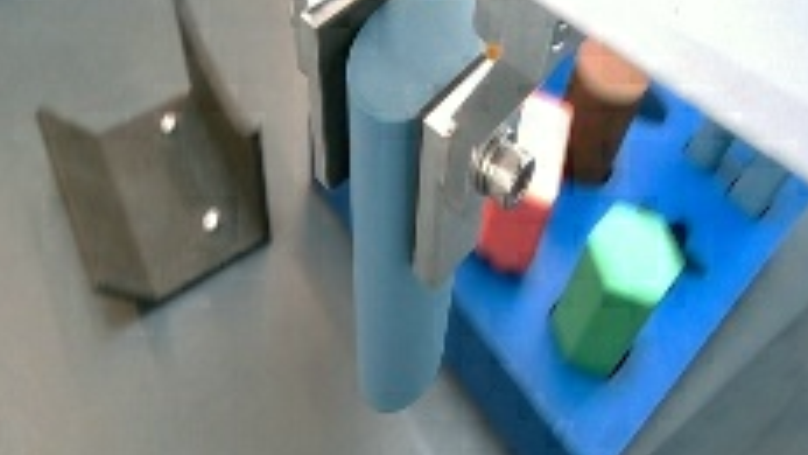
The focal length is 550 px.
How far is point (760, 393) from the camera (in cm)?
30.9
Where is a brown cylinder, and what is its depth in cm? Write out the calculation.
Location: (606, 92)
Opposite edges: (571, 104), (629, 129)
Size in the image = √((629 − 571)² + (129 − 104)²) = 63 px
True size ≈ 3.3 cm
Distance from the camera = focal length × true size ÷ size in the image = 550 × 3.3 ÷ 63 = 28.8 cm
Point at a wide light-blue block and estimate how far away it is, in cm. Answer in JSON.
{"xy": [410, 50], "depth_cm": 12.7}
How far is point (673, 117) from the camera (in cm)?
35.7
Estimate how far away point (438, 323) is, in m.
0.174
